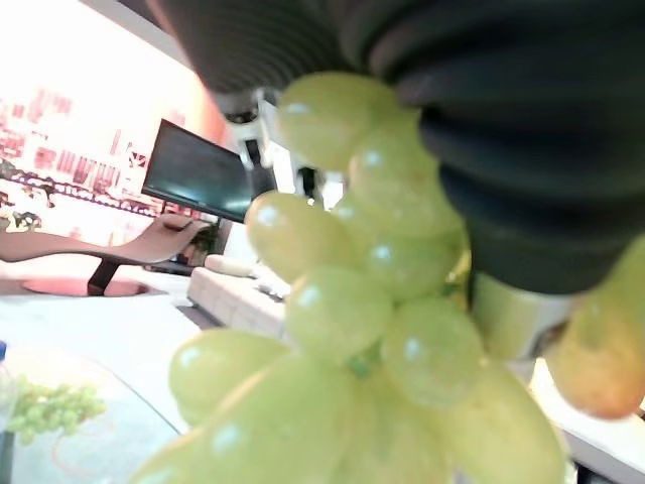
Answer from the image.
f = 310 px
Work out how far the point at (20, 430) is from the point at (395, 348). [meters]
Roughly 0.66 m in a straight line.
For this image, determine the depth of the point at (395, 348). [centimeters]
It's about 7 cm away.
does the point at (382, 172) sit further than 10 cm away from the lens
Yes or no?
No.
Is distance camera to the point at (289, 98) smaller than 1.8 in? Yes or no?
No.
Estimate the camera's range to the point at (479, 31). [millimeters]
Roughly 42 mm.
